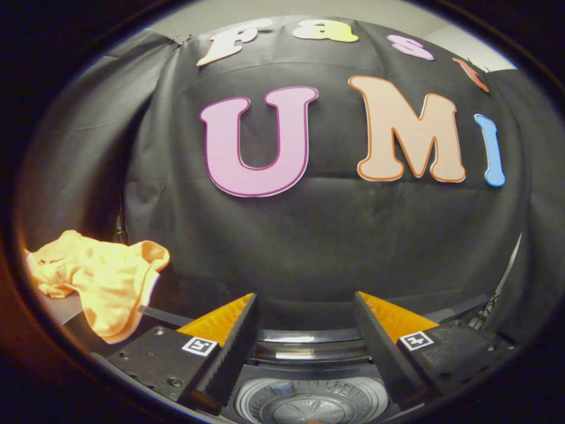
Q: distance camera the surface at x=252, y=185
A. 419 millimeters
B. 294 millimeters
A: A
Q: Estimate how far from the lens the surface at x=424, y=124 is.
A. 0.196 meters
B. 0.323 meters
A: B
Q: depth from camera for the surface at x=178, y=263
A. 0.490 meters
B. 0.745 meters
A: A
